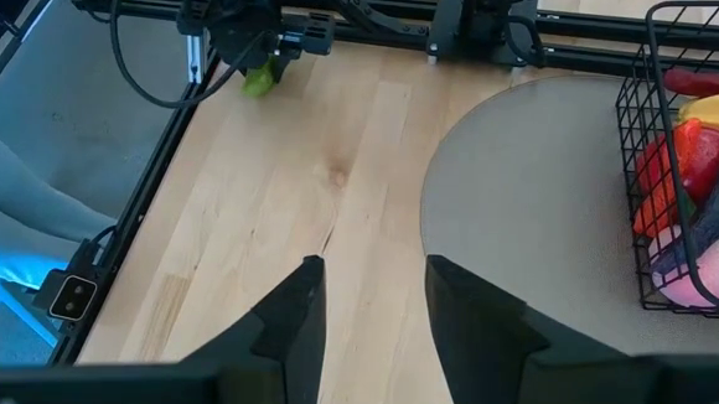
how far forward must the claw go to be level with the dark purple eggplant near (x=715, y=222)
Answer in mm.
That'd be 194 millimeters.
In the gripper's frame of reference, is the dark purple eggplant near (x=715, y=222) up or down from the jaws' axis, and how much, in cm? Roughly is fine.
You'd move 6 centimeters down.
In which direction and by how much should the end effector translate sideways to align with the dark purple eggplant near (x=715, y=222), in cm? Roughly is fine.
Something like 29 centimeters right.
